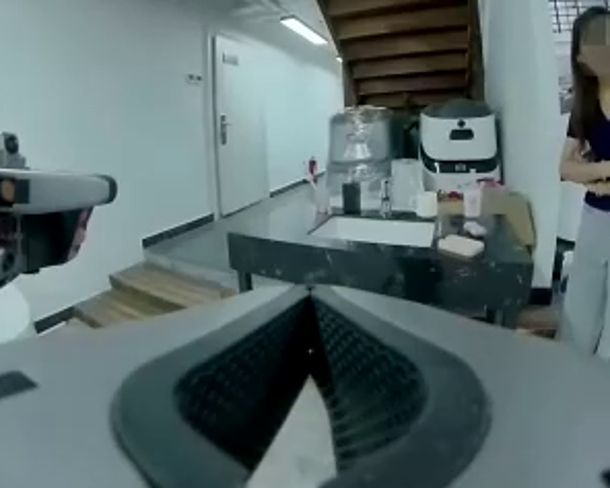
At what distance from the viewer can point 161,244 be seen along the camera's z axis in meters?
2.70

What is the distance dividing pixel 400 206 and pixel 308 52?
411.1cm

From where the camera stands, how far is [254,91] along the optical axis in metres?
3.57

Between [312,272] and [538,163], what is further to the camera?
[538,163]

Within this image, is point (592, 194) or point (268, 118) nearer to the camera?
point (592, 194)

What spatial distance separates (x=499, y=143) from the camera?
209.9 cm

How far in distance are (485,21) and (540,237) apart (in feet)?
6.96

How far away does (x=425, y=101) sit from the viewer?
9.657 ft

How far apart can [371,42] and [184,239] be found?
259.3 centimetres

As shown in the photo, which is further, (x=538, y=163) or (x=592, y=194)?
(x=538, y=163)

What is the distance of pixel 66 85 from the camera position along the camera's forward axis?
1650mm

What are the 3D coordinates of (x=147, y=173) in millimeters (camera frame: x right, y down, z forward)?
(-1355, -534, 2467)

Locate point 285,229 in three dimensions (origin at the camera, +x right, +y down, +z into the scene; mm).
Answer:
(-74, -53, 1191)

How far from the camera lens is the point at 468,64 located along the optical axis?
236.7cm

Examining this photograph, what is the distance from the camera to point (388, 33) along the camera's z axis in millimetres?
2371

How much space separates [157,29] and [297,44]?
2851 millimetres

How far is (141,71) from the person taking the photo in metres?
2.15

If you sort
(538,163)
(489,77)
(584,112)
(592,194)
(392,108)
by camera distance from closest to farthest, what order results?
1. (584,112)
2. (592,194)
3. (538,163)
4. (489,77)
5. (392,108)

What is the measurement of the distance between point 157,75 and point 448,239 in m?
2.66

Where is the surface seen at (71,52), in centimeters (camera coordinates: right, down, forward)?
(-168.9, -120.0, 159.2)

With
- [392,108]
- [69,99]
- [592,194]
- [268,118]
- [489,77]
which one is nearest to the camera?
[592,194]

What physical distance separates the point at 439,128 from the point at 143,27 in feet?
8.46

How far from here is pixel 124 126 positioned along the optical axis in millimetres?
2166
